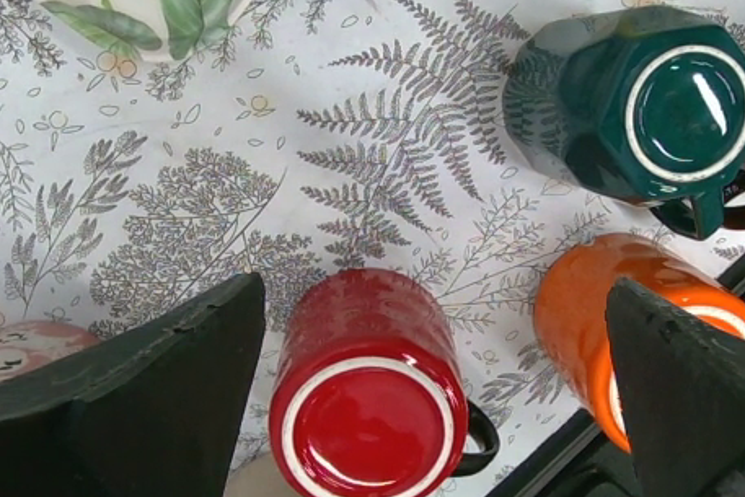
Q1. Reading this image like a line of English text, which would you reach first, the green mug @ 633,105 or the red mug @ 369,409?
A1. the red mug

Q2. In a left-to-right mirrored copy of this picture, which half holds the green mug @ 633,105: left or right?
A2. left

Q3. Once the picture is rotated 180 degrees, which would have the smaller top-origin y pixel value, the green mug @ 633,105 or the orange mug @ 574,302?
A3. the orange mug

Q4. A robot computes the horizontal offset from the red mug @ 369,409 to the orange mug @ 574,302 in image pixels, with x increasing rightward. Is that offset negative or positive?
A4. positive

